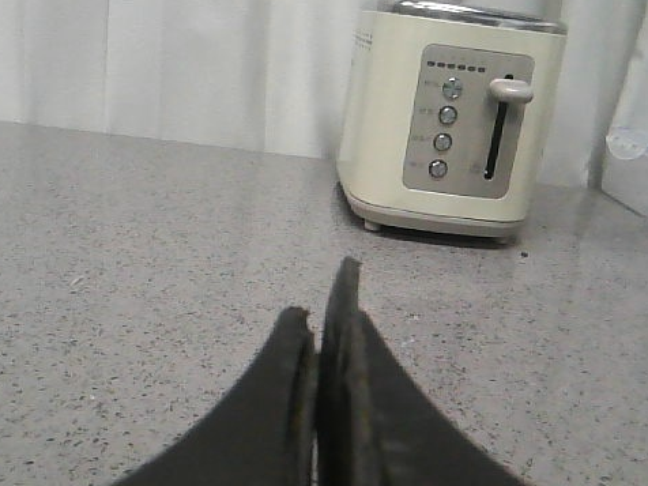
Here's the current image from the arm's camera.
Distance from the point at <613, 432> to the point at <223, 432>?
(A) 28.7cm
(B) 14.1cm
(A) 28.7cm
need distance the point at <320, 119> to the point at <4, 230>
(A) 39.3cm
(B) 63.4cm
(A) 39.3cm
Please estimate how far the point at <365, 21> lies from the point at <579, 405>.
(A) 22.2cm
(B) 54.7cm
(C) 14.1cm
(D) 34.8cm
(D) 34.8cm
